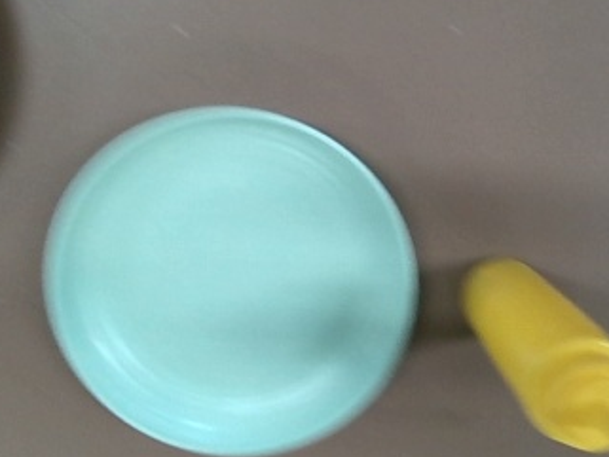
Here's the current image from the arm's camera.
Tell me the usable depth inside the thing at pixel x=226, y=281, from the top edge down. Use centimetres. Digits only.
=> 2
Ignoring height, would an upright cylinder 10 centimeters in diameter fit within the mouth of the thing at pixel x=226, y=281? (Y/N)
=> Y
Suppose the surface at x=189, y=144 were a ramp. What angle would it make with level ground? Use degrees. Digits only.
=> 20
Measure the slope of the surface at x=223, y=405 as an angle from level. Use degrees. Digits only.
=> 23
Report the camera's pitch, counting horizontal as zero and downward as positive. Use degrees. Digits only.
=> 77
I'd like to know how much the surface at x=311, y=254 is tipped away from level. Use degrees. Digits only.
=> 3
